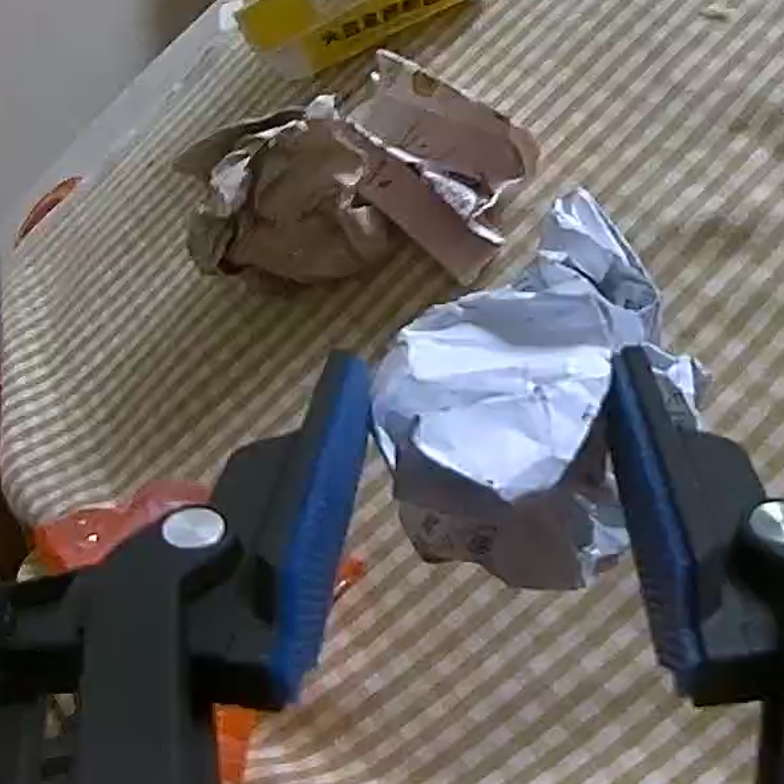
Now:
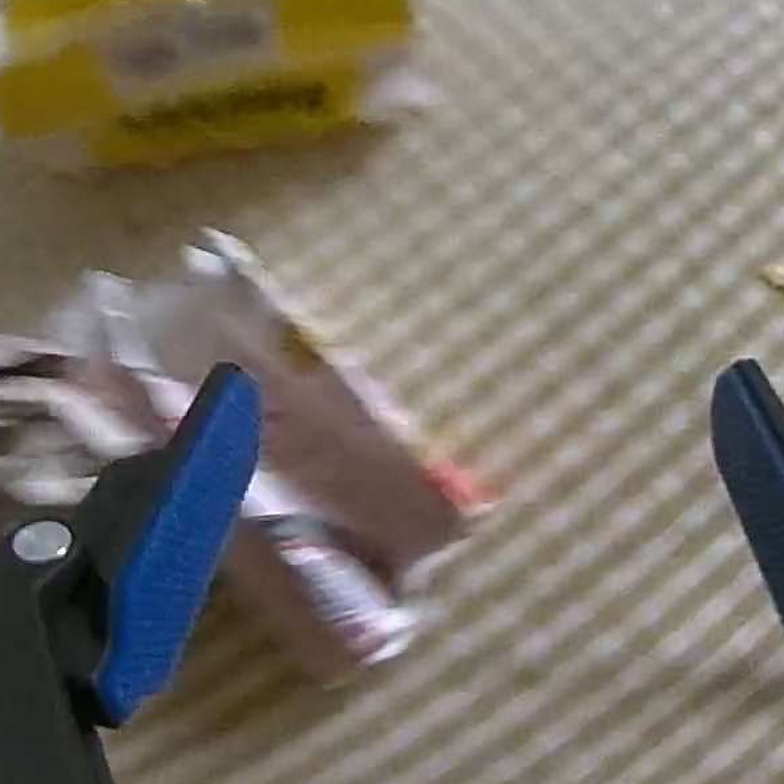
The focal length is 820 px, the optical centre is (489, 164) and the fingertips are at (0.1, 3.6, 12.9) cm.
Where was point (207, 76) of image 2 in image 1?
out of view
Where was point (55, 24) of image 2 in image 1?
out of view
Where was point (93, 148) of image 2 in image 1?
[311, 59]
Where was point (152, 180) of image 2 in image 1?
[346, 65]
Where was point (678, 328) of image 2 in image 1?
[652, 52]
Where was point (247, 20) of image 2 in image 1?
out of view
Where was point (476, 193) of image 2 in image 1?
[530, 20]
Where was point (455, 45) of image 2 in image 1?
out of view
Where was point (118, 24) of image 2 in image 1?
out of view
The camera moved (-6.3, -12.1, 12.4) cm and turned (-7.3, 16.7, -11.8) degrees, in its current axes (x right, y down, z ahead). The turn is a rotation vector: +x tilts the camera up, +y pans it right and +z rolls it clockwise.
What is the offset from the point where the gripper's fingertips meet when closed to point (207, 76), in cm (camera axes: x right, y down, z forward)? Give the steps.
Match in image 1: out of view, so can't triangulate
Depth: about 19.7 cm
Right of the camera: about -7.1 cm
Down from the camera: about -2.2 cm
Offset = (right, down, depth) - fingertips = (-7.1, -2.2, 19.7) - (0.1, 3.6, 12.9) = (-7.2, -5.8, 6.8) cm
Would closing now pinch that exact spot? no
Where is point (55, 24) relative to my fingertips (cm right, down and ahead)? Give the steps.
Match in image 1: out of view, so can't triangulate
Depth: about 18.4 cm
Right of the camera: about -11.0 cm
Down from the camera: about -3.5 cm
Offset = (right, down, depth) - fingertips = (-11.0, -3.5, 18.4) - (0.1, 3.6, 12.9) = (-11.1, -7.1, 5.5) cm
Would closing now pinch that exact spot? no
